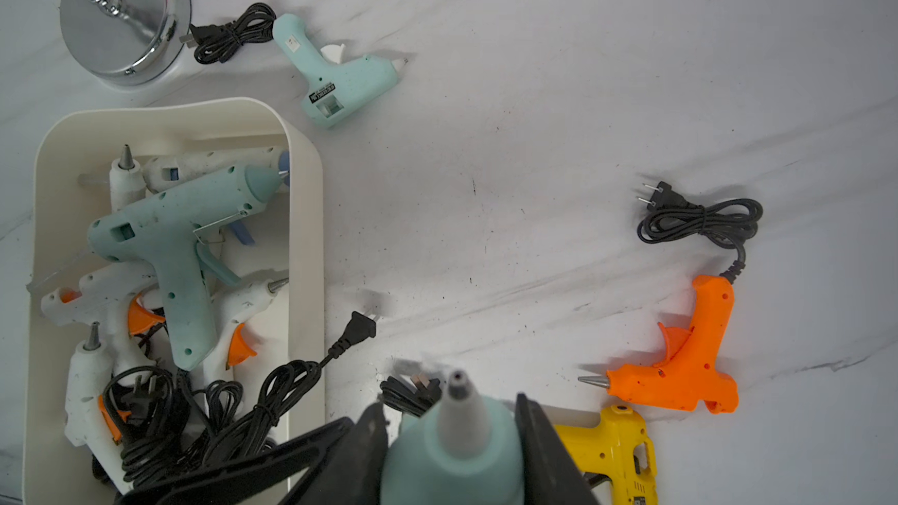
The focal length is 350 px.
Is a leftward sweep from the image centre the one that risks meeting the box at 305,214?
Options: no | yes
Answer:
yes
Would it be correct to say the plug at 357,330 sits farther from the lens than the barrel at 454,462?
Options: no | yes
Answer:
yes
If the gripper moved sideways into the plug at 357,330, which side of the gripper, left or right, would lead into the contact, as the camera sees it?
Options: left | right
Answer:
left
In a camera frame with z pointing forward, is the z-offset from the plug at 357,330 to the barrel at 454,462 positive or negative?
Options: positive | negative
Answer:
negative
